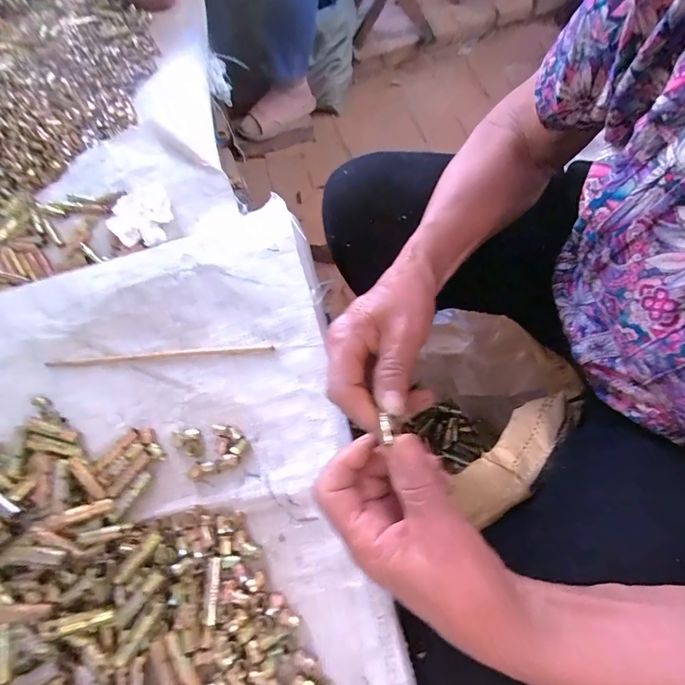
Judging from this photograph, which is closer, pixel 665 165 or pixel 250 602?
pixel 665 165

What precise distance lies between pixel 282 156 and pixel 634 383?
1210 mm

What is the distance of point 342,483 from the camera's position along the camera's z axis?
0.692ft

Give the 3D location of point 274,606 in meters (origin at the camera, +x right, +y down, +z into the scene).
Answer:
(-0.047, 0.180, 0.255)

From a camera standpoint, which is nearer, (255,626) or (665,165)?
(665,165)

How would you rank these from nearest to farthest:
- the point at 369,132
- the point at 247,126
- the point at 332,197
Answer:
the point at 332,197
the point at 247,126
the point at 369,132

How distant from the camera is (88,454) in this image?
12.32 inches

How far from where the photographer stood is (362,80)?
1264 millimetres

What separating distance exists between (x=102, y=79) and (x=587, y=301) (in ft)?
2.184

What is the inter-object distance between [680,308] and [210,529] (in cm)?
34.1

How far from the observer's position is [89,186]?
0.434 metres

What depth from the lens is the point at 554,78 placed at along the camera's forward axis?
28.6 cm

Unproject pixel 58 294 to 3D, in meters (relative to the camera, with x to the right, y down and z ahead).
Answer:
(-0.284, -0.048, 0.374)

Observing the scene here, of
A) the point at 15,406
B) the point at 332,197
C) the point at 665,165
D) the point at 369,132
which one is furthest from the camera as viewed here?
the point at 369,132

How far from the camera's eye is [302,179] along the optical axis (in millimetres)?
1349

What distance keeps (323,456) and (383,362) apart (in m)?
0.099

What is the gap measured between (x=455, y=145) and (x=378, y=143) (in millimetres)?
363

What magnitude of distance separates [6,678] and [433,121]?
5.769ft

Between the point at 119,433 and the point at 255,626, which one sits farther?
the point at 119,433

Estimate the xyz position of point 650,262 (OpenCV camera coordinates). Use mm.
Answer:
(189, -49, 230)

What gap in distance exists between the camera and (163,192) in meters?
0.424

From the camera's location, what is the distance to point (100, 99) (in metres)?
0.513

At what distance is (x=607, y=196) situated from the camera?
0.246m
